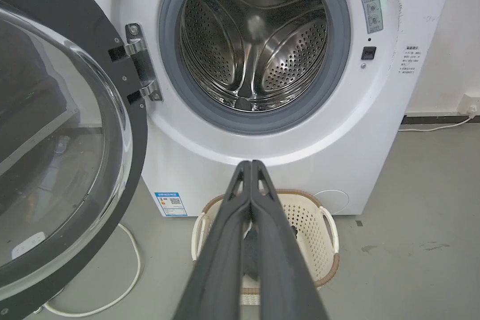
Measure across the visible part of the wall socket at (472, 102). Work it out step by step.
Real span ≈ 9.5 cm
Opposite edges: (466, 114), (477, 93)
Span in pixels = √((477 − 466)² + (114 − 93)²) = 24 px
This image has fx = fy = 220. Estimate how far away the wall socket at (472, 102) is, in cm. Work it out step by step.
Depth = focal length × real span / span in pixels = 220 × 9.5 / 24 = 87.1 cm
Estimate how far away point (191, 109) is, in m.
0.457
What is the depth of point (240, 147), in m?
0.509
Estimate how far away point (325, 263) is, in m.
0.461
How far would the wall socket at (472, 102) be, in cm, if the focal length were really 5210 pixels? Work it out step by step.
Depth = focal length × real span / span in pixels = 5210 × 9.5 / 24 = 2062.3 cm
